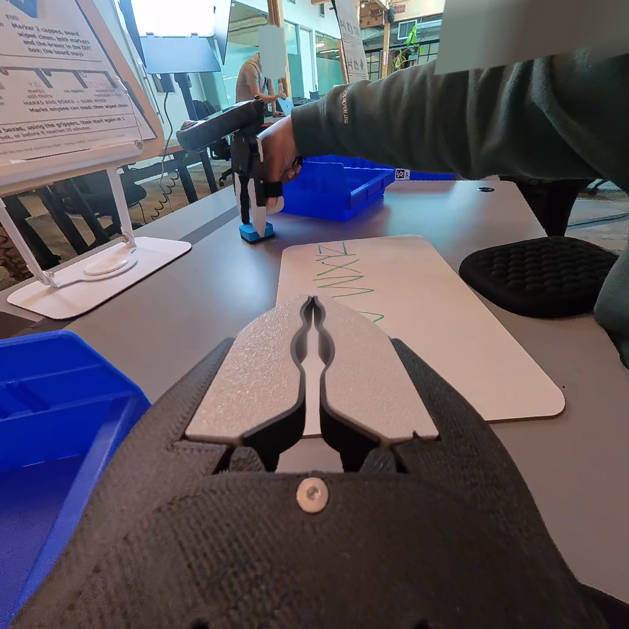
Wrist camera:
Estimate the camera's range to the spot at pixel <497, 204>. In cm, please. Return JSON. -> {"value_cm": 51.3}
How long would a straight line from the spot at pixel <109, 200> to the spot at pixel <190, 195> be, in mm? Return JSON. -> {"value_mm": 618}
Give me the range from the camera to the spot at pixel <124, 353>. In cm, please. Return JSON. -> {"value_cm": 27.6}
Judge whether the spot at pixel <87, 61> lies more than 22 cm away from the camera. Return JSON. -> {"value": true}
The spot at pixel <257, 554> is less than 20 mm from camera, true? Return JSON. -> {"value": false}
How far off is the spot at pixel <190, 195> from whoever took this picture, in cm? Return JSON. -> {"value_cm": 234.3}
